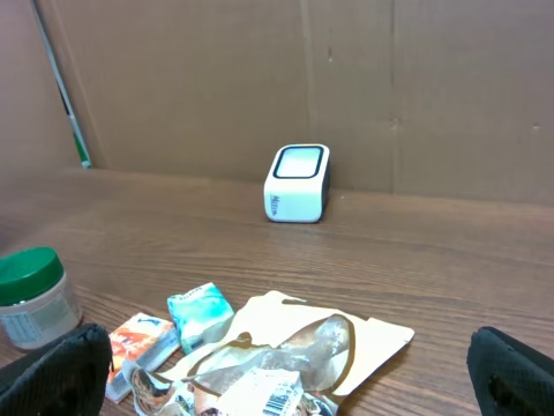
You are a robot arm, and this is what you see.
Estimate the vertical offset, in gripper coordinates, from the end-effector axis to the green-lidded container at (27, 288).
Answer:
down by 14 centimeters
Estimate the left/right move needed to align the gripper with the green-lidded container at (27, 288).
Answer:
left by 25 centimeters
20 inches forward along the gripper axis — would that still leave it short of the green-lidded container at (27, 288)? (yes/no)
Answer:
no
